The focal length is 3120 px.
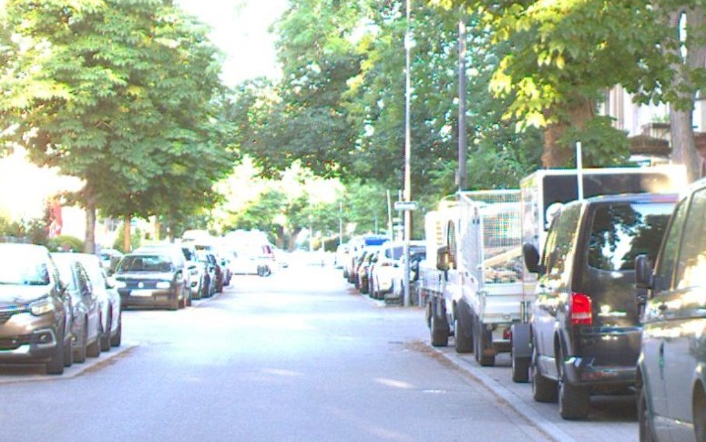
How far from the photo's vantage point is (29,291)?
3716cm

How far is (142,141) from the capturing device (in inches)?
3095

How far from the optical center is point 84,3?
7894 cm

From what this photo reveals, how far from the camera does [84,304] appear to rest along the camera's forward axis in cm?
3760

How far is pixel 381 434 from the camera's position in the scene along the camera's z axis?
2494 cm

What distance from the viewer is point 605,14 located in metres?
40.7

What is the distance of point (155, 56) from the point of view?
7816 cm
